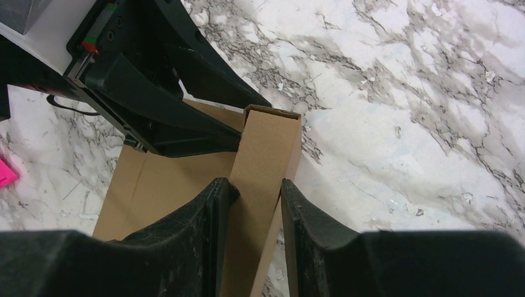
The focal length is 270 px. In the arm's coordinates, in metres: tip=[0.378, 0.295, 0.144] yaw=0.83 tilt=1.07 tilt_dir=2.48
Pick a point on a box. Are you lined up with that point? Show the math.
Box: at (266, 142)
Spot straight below the gripper: (254, 184)
Offset right in the image ≈ 0.007 m
Offset up in the image ≈ 0.023 m
Image right, in the arm's axes = (cos(yaw), sin(yaw)) = (cos(0.83), sin(0.83)) = (0.675, 0.738)
Image up, in the arm's axes = (-sin(yaw), cos(yaw)) = (-0.738, 0.675)
Move = offset right × image right + offset up × image up = 0.007 × (0.675, 0.738) + 0.023 × (-0.738, 0.675) = (-0.012, 0.021) m
New position = tip + move = (0.378, 0.295) + (-0.012, 0.021) = (0.366, 0.316) m
Length of the move = √((-0.012)² + 0.021²) = 0.024 m
Lined up (within 0.02 m)? 0.024 ≥ 0.02, so no
